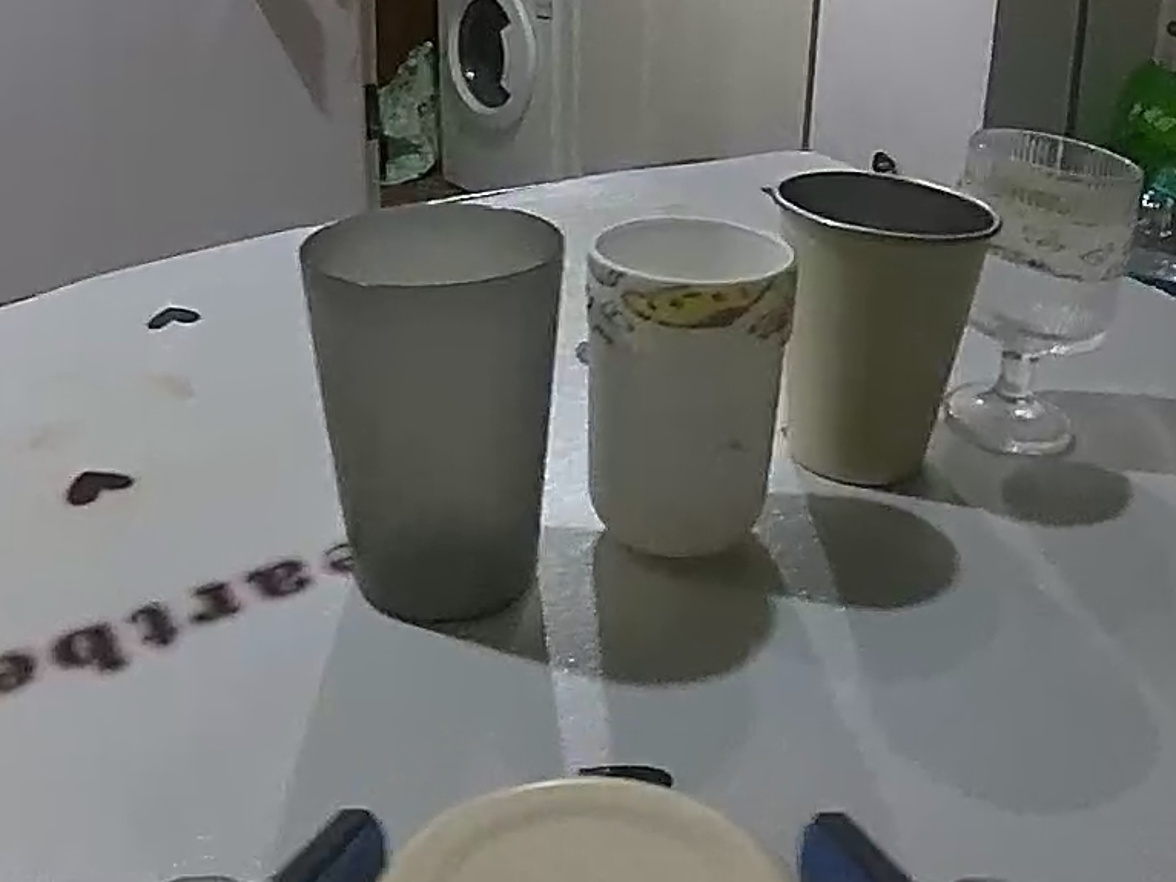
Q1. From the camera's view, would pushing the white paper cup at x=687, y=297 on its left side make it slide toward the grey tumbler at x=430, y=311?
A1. No.

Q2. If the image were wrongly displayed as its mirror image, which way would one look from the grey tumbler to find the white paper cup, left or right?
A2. Left.

